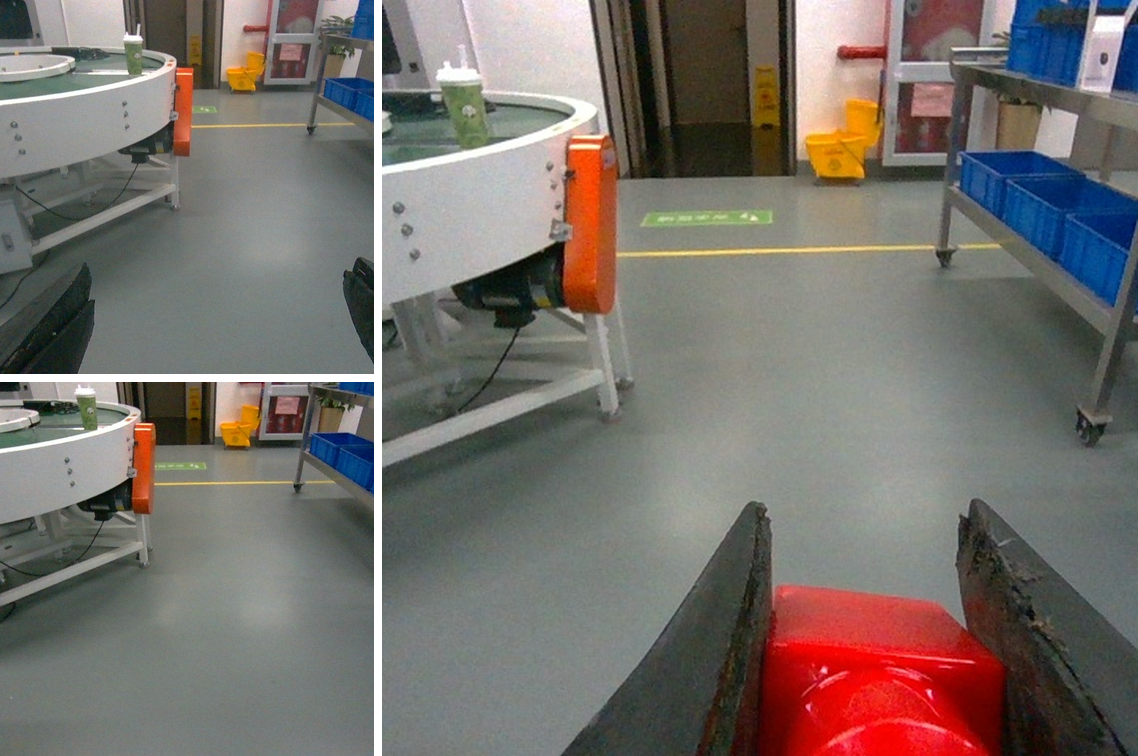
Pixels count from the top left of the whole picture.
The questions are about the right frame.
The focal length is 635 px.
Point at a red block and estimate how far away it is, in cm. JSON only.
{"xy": [876, 679], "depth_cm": 7.4}
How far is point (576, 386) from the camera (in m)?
1.829
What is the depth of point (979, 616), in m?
0.089
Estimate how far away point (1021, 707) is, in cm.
7.6
